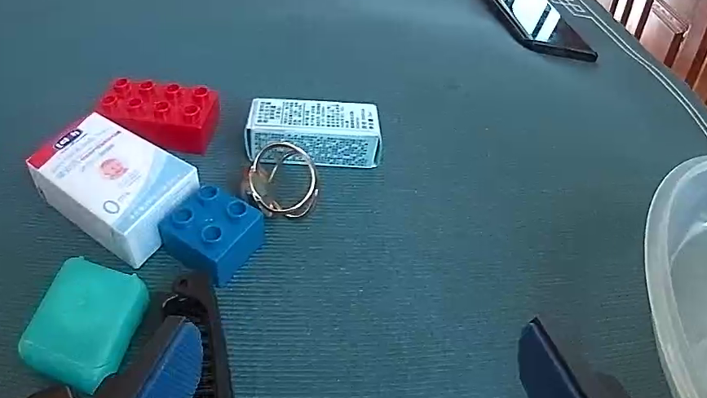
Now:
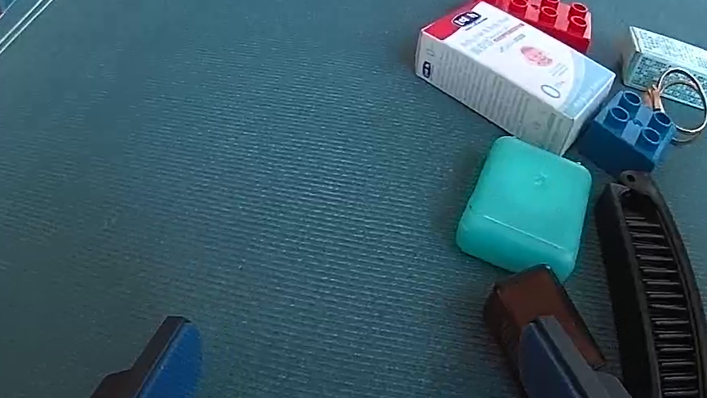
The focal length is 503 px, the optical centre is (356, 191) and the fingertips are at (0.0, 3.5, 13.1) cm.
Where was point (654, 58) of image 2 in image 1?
[268, 131]
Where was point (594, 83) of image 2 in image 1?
[165, 185]
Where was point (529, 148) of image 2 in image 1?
[88, 267]
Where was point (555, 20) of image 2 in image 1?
[166, 114]
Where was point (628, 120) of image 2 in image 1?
[191, 219]
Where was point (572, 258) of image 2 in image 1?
[102, 372]
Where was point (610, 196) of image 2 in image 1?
[155, 305]
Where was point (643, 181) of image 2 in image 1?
[200, 283]
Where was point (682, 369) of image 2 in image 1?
out of view
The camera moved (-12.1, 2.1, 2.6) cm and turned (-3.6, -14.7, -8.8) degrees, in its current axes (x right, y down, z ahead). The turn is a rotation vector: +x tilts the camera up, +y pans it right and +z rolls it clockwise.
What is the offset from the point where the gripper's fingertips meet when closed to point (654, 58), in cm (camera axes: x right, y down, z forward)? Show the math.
Match in image 1: (268, 131)
Lens distortion: too large to triangulate
Depth by eye: about 20.9 cm
Right of the camera: about 14.6 cm
Down from the camera: about -6.6 cm
From the fingertips = (right, down, depth) - fingertips = (14.6, -6.6, 20.9) - (0.0, 3.5, 13.1) = (14.6, -10.1, 7.8) cm
If I closed now, would that point be between the fingertips? no
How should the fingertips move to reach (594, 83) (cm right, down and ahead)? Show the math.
Match in image 1: (165, 185)
Lens distortion: too large to triangulate
Depth by eye: about 18.4 cm
Right of the camera: about 9.6 cm
Down from the camera: about -4.4 cm
From the fingertips = (right, down, depth) - fingertips = (9.6, -4.4, 18.4) - (0.0, 3.5, 13.1) = (9.6, -7.9, 5.3) cm
If I closed now, would that point be between the fingertips? no
